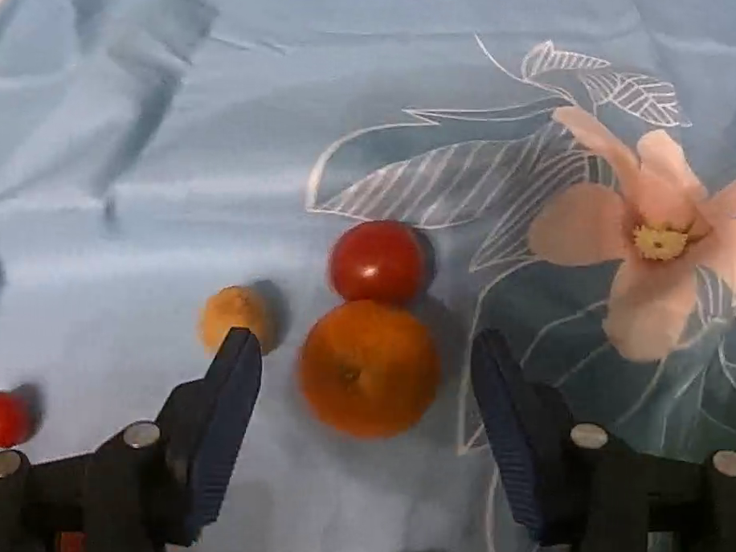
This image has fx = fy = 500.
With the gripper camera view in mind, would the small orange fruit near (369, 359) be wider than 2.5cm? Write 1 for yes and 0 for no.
1
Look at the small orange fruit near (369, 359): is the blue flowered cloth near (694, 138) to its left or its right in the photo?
right
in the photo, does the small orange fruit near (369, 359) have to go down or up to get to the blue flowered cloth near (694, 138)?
up
